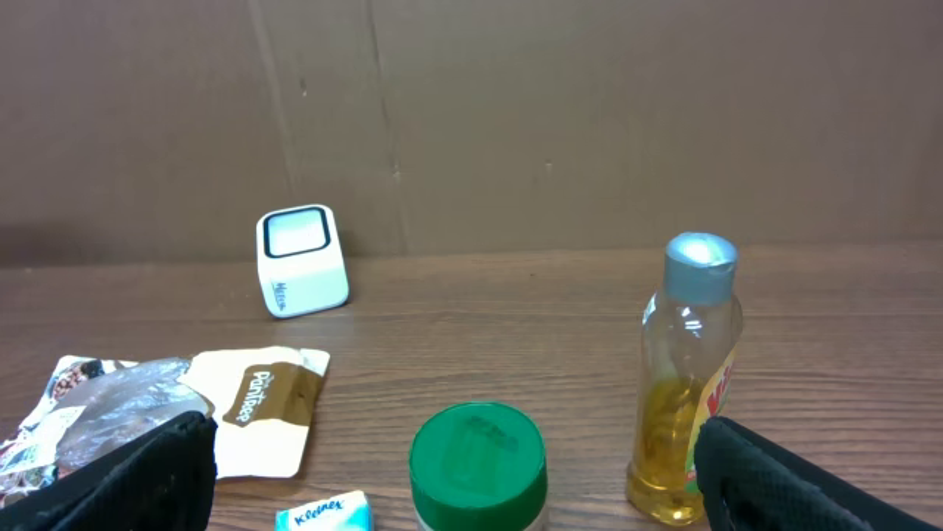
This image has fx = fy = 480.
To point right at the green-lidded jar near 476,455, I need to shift 0.4 cm to the right and 10.4 cm down.
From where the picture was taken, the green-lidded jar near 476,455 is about 22.4 cm away.
